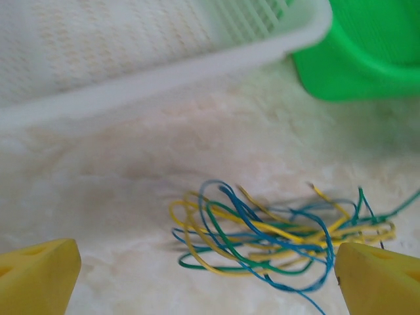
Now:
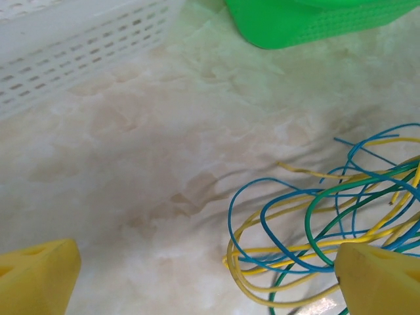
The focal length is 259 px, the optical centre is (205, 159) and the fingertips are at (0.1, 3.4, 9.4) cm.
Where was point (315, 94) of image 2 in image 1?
[361, 146]
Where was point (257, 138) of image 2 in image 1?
[307, 174]
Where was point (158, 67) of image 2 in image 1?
[232, 102]
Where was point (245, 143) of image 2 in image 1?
[297, 177]
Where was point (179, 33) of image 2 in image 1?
[252, 77]
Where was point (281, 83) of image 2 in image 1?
[333, 131]
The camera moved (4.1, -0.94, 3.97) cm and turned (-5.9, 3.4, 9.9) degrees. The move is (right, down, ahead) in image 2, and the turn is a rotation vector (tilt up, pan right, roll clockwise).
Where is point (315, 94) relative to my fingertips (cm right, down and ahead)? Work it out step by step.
Match in image 1: (361, 146)
Lens distortion: small, but the parallax is too slight for a reliable depth
Depth ~ 25.0 cm
Right of the camera = (x - centre x) * depth / focal length = (315 - 205) * 25.0 / 259 = 10.6 cm
Down from the camera = (y - centre y) * depth / focal length = (94 - 159) * 25.0 / 259 = -6.3 cm
From the fingertips = (right, down, depth) - fingertips = (10.6, -6.3, 25.0) - (0.1, 3.4, 9.4) = (10.5, -9.7, 15.6) cm
Would the fingertips close on that exact spot? no
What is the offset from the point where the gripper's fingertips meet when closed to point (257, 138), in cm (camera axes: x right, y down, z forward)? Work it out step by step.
Match in image 1: (307, 174)
Lens distortion: small
Without the rotation = (307, 174) rotated by (5.9, -3.4, -9.9) degrees = (289, 131)
Shift in x = 289 - 257 = 32 px
Pixels from centre = 289 - 205 = 84 px
Depth = (focal length * move right - pixels from centre * move ahead) / shift = (259 * 4.1 - 84 * 3.97) / 32 = (1061.9 - 333.48) / 32 = 728.42 / 32 = 22.8 cm
Right of the camera = (x - centre x) * depth / focal length = (257 - 205) * 22.8 / 259 = 4.6 cm
Down from the camera = (y - centre y) * depth / focal length = (138 - 159) * 22.8 / 259 = -1.8 cm
From the fingertips = (right, down, depth) - fingertips = (4.6, -1.8, 22.8) - (0.1, 3.4, 9.4) = (4.5, -5.2, 13.4) cm
Would the fingertips close on that exact spot? no
